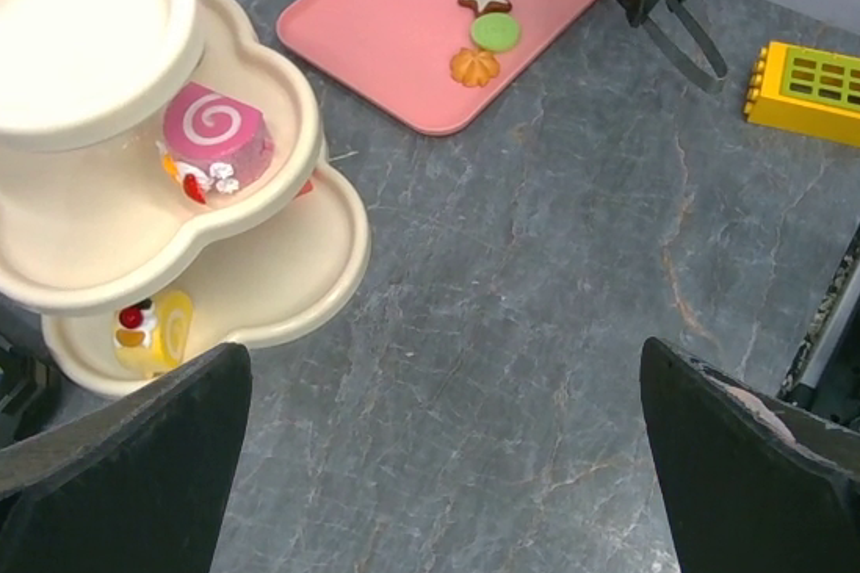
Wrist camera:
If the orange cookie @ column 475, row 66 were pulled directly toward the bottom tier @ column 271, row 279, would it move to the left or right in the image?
left
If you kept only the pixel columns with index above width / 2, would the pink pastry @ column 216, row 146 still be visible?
no
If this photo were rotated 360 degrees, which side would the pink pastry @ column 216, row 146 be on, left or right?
left
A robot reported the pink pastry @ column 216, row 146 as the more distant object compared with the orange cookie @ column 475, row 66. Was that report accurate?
no
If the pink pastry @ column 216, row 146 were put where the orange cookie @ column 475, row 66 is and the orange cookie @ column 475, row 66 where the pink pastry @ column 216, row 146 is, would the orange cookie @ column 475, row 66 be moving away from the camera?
no
